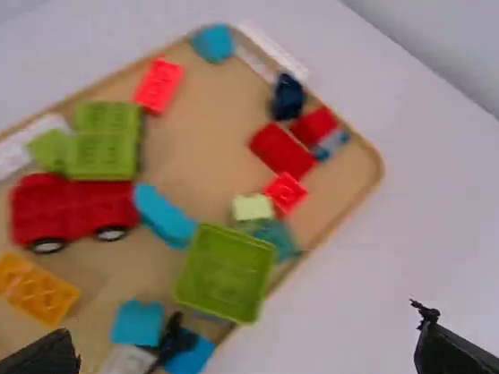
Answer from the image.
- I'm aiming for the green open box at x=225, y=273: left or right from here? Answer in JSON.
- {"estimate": "left"}
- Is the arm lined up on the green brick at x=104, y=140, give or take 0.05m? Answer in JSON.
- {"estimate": false}
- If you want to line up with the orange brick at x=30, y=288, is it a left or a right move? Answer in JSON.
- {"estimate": "left"}
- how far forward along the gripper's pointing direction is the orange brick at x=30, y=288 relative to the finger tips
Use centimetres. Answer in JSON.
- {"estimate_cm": 13.4}
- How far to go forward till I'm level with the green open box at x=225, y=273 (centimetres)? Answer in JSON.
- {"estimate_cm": 15.9}
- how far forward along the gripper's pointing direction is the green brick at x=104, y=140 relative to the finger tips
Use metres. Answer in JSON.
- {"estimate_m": 0.221}
